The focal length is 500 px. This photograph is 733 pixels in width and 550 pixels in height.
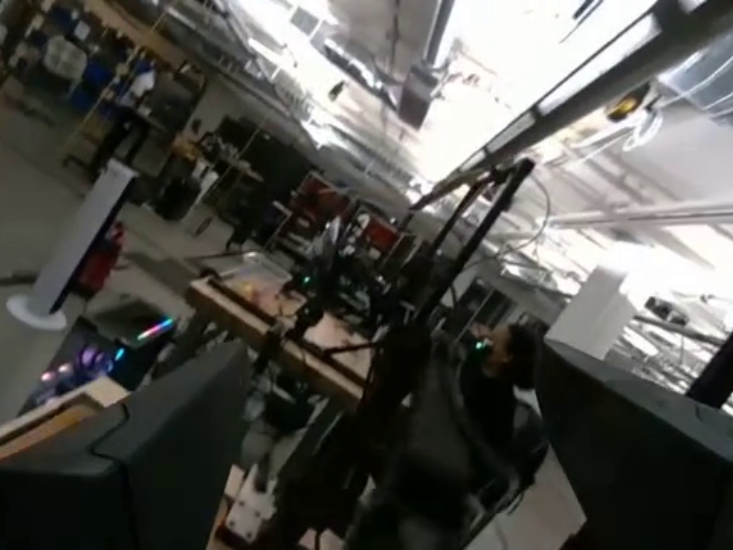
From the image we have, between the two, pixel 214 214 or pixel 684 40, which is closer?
pixel 684 40

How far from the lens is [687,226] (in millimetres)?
3936

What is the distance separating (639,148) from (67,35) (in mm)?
5284

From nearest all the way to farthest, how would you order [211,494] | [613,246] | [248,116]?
[211,494]
[613,246]
[248,116]

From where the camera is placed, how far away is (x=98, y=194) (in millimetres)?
2481

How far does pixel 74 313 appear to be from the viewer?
9.081 ft

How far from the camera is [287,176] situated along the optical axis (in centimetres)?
535.4

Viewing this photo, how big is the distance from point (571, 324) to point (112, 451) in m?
5.08

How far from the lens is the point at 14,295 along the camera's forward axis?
2.56 meters

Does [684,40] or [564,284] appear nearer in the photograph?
[684,40]

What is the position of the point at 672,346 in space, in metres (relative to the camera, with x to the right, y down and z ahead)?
(2.971, 0.690, 4.856)

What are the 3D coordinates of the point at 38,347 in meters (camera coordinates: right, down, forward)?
(-1.581, 0.350, 2.321)

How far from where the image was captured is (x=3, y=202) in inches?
137.11

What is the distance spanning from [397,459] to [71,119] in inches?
228.20

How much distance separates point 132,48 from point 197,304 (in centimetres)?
447.8

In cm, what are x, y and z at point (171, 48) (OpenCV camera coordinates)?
(-203.1, -236.5, 509.2)

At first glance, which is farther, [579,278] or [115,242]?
[579,278]

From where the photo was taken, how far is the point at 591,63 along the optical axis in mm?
2055

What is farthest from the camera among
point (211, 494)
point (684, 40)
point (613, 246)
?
point (613, 246)

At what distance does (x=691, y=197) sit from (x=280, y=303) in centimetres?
314.6

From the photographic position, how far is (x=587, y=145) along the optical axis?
3.82 m

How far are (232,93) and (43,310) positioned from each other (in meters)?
3.42

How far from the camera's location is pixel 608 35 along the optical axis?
78.98 inches
